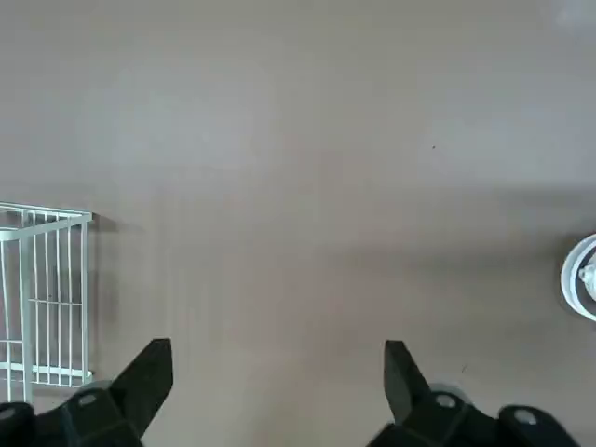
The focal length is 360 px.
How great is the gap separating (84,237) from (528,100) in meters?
0.768

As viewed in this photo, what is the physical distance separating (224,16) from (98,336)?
58.9cm

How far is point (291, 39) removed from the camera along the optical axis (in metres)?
0.564

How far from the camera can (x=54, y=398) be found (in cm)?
66.6

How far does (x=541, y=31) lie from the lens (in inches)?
21.79

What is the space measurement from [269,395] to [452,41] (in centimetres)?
67.3

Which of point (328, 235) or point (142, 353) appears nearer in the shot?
point (142, 353)

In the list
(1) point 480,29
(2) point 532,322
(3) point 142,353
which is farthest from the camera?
(2) point 532,322

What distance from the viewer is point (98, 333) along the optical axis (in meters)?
0.646

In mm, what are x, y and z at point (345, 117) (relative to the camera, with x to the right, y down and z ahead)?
(75, -178, 581)

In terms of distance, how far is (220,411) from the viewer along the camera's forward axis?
2.185 ft

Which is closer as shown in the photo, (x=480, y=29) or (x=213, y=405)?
(x=480, y=29)

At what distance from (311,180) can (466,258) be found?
0.966 ft

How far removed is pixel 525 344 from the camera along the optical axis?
0.633m

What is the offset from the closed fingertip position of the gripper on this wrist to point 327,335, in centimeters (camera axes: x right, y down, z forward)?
(5.7, 13.9, 48.3)

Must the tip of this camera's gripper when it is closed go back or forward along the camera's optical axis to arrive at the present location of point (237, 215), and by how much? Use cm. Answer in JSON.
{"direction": "forward", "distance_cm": 45.3}

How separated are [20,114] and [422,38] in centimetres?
66.0

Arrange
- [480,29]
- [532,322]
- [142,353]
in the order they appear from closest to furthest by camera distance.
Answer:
[142,353]
[480,29]
[532,322]

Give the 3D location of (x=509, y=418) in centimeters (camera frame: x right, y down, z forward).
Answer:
(5.2, 4.7, 8.9)

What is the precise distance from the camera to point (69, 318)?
640mm

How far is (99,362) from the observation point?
65.5cm

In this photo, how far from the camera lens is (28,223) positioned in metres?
0.612

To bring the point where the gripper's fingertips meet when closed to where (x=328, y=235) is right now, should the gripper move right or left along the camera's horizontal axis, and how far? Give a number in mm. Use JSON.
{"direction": "right", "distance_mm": 56}

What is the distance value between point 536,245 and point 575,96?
0.799 ft

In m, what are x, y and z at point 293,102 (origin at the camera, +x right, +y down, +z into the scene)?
(-0.009, -0.202, 0.579)

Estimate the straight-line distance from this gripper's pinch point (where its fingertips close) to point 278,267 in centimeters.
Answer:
46.7
